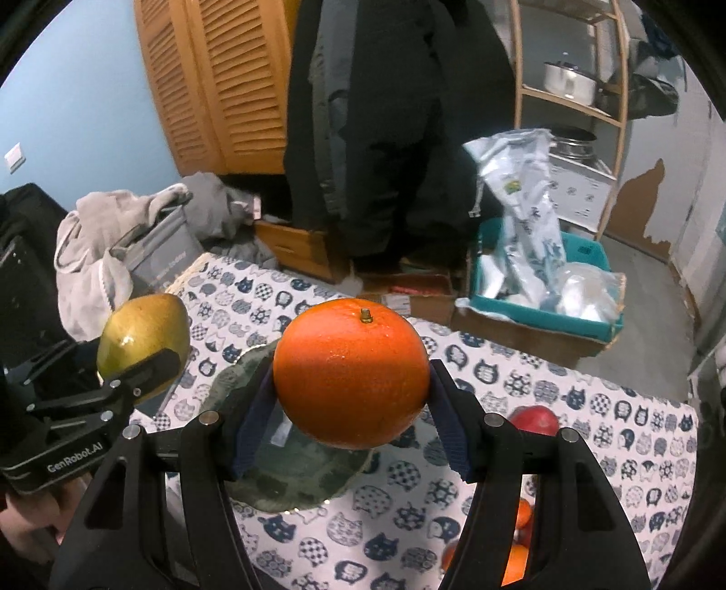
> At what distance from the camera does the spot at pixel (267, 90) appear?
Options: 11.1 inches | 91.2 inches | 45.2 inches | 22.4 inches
22.4 inches
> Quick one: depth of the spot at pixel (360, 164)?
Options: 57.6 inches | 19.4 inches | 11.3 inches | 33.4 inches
19.4 inches
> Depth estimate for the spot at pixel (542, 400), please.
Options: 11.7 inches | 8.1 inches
11.7 inches
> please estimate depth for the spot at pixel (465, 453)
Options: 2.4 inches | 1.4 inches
2.4 inches
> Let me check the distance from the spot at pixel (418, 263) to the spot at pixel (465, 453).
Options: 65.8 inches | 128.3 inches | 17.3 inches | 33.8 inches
33.8 inches
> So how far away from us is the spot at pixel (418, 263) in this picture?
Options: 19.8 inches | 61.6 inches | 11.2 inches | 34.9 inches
34.9 inches
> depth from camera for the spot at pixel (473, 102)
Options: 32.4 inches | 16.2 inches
16.2 inches
